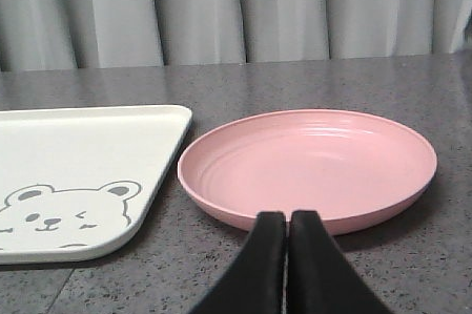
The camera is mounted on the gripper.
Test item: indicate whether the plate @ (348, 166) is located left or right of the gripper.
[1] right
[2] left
1
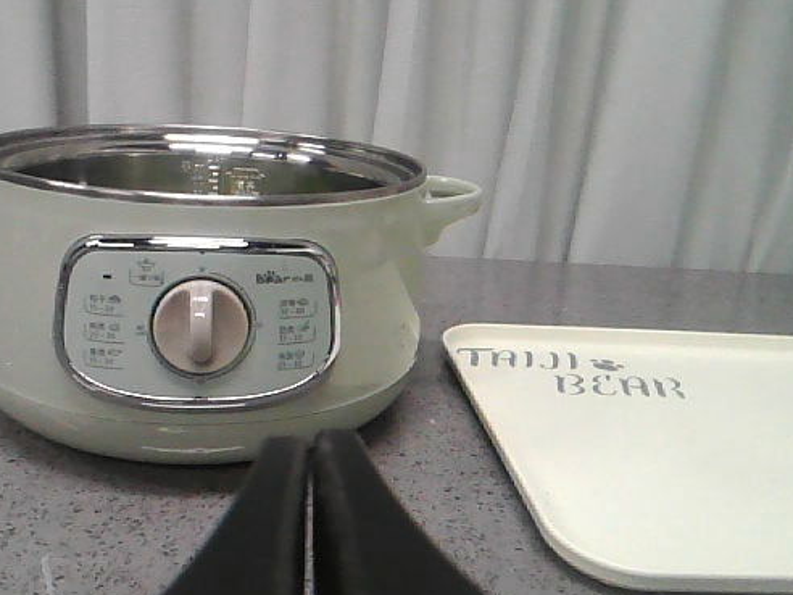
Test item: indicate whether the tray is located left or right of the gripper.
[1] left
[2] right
2
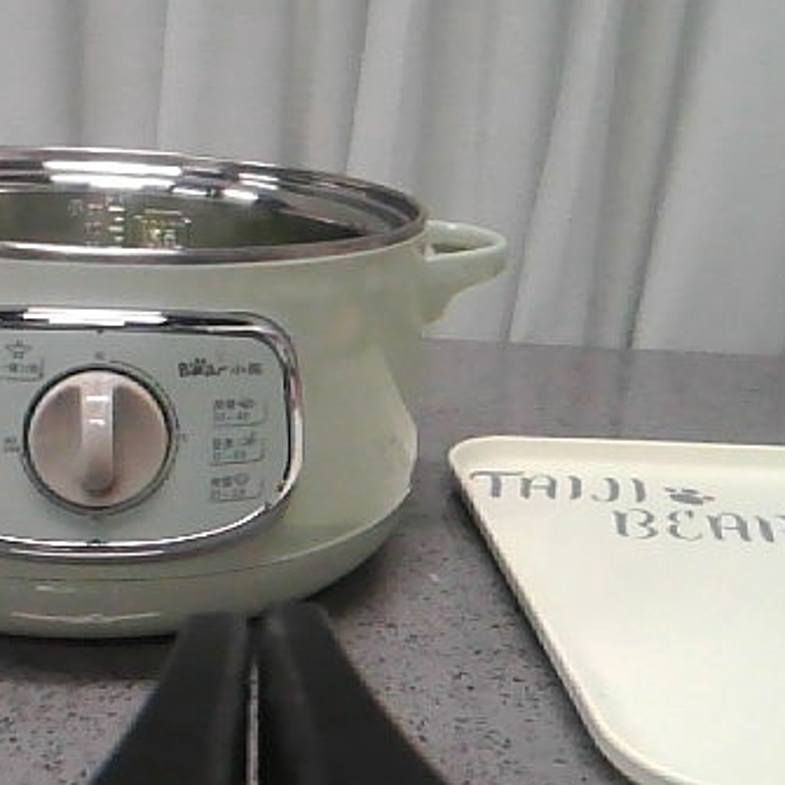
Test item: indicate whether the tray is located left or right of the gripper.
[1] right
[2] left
1
